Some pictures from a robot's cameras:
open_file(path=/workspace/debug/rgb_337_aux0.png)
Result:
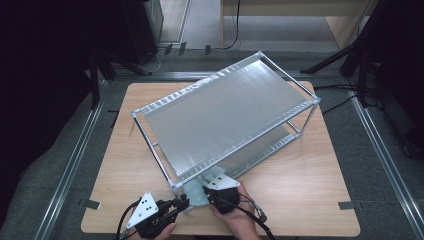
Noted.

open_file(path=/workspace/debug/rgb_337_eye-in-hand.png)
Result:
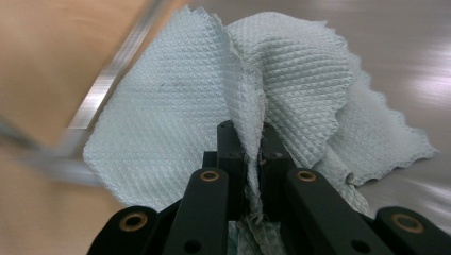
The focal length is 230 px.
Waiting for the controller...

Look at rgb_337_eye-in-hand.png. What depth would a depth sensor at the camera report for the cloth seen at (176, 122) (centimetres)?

Roughly 9.7cm.

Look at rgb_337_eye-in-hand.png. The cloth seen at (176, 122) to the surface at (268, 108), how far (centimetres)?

Roughly 3.9cm.

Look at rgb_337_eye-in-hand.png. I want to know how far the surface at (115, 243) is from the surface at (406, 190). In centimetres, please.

Roughly 11.7cm.

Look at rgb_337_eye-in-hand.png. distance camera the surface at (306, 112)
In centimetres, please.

Roughly 9.3cm.

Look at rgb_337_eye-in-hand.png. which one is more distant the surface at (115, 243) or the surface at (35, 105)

The surface at (35, 105).

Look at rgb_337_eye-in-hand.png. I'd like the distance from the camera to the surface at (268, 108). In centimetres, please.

Roughly 9.5cm.

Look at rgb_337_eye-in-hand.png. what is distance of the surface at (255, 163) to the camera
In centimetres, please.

Roughly 8.2cm.

